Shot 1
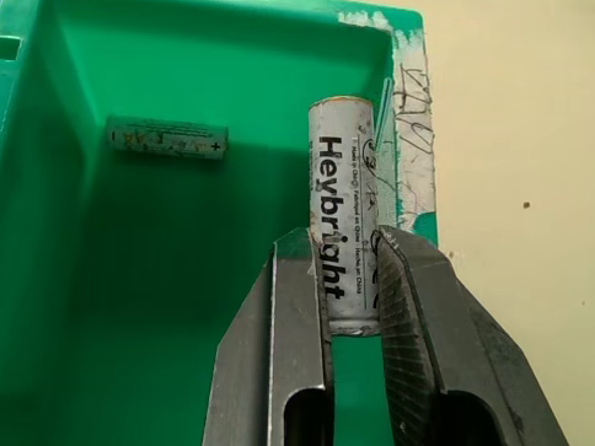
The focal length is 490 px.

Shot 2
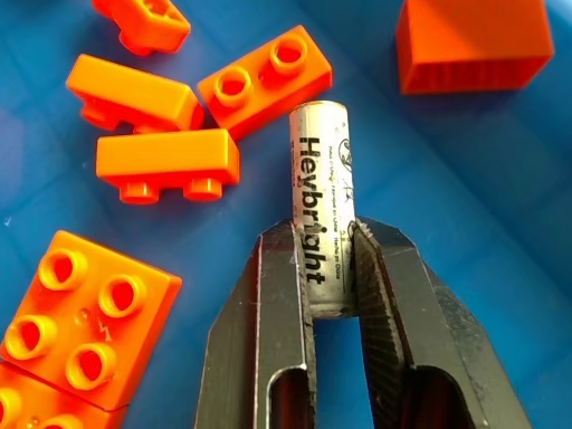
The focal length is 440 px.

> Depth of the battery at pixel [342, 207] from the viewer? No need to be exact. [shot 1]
4 in.
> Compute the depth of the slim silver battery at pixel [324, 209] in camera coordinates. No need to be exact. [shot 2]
It's about 4 in away.
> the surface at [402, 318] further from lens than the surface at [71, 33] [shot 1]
No.
